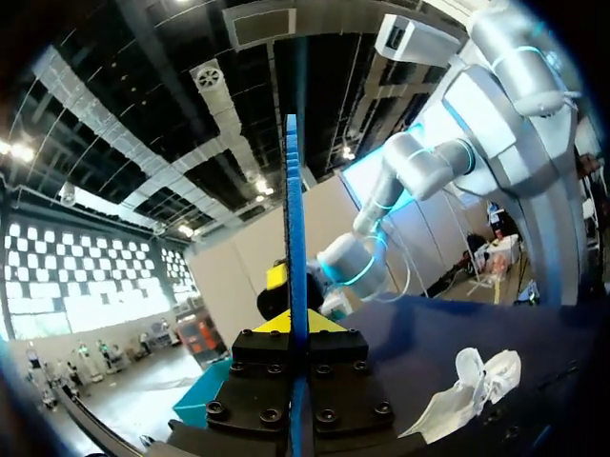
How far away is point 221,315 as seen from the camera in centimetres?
247.2

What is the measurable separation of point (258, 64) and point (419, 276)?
503.6cm

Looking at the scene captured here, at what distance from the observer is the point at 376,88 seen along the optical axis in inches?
176.66

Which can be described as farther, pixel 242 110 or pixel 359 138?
pixel 359 138

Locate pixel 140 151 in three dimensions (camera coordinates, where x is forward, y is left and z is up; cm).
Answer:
(315.0, 365.9, 183.6)

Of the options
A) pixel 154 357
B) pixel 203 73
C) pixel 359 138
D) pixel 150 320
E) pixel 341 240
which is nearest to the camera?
pixel 341 240

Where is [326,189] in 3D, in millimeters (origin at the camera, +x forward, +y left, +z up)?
(2351, -275, 517)

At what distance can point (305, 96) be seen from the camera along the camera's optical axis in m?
4.333

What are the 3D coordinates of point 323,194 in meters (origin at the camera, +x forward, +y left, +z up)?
(2.356, -0.241, 0.459)

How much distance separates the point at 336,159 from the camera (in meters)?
7.237

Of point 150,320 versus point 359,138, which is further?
point 359,138

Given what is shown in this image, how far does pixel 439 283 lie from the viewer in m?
2.165

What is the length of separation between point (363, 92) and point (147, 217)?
775.3 cm

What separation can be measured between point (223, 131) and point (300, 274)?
16.533 feet

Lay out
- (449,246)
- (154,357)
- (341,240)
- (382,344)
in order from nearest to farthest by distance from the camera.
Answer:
(341,240) → (382,344) → (449,246) → (154,357)

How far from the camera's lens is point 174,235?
6.845m

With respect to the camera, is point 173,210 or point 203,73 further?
point 173,210

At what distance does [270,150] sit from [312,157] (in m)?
1.696

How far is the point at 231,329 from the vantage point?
2.443 metres

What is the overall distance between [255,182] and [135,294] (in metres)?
5.685

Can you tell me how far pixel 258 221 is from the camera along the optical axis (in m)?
2.519

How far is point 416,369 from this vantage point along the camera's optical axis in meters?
0.346

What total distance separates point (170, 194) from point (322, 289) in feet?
21.133
